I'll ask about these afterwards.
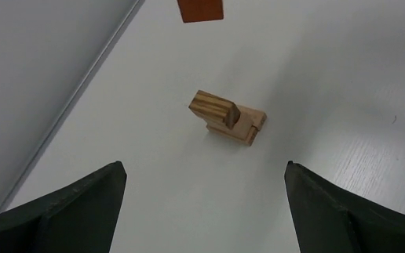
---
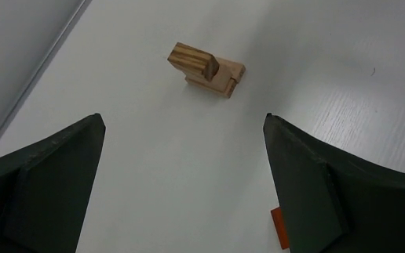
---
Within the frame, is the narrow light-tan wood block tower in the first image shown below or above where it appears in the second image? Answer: Below
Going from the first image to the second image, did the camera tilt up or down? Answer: Down
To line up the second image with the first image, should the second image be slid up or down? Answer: Down
